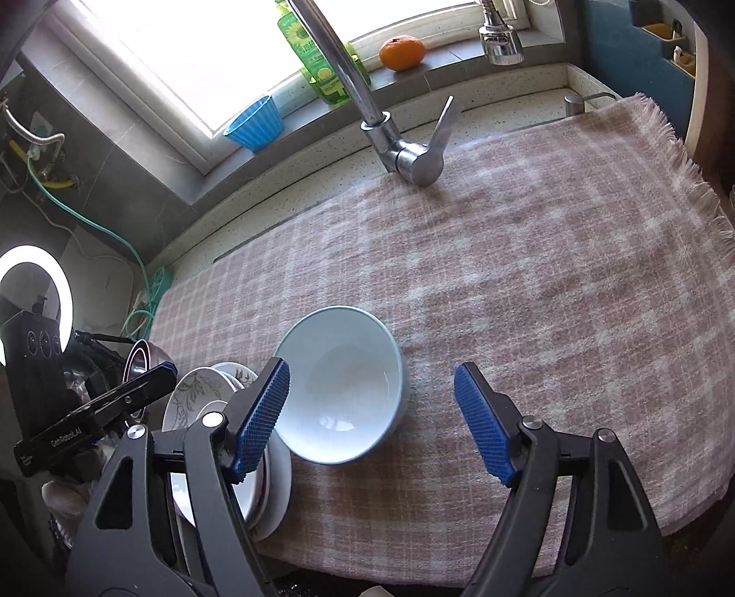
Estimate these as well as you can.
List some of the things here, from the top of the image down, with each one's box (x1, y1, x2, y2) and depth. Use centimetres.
1. green dish soap bottle: [275, 0, 371, 105]; 33.7 cm
2. silver metal faucet: [288, 0, 462, 187]; 26.1 cm
3. blue plastic cup: [224, 96, 283, 152]; 39.8 cm
4. white bowl: [276, 306, 407, 464]; 20.8 cm
5. white floral plate: [212, 362, 257, 387]; 26.2 cm
6. white floral plate: [162, 367, 264, 525]; 26.5 cm
7. white bowl: [197, 400, 227, 419]; 25.6 cm

